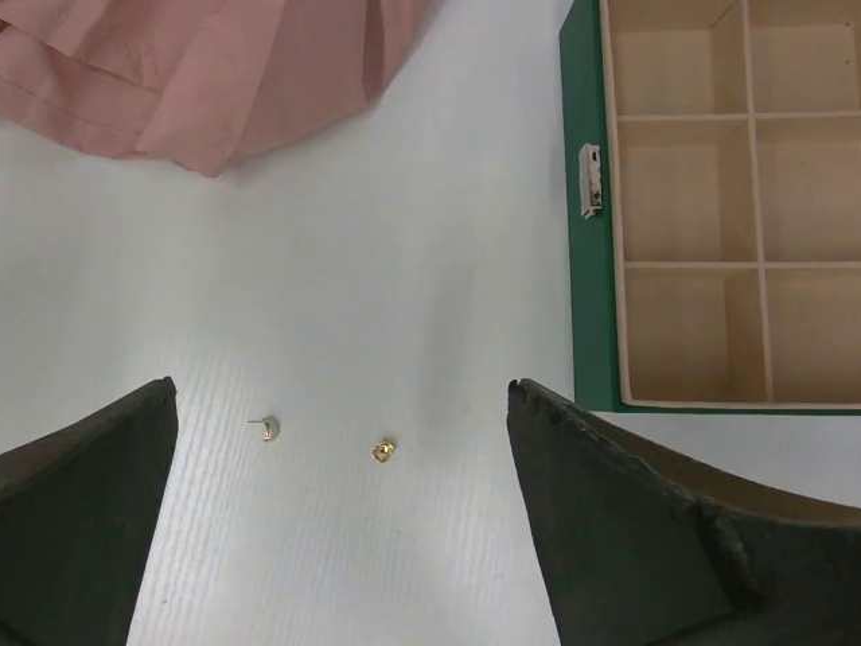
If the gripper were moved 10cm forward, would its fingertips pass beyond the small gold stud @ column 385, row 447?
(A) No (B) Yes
B
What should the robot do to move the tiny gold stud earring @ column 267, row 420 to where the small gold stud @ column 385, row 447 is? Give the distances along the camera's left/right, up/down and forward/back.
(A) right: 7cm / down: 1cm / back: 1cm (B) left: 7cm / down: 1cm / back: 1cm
A
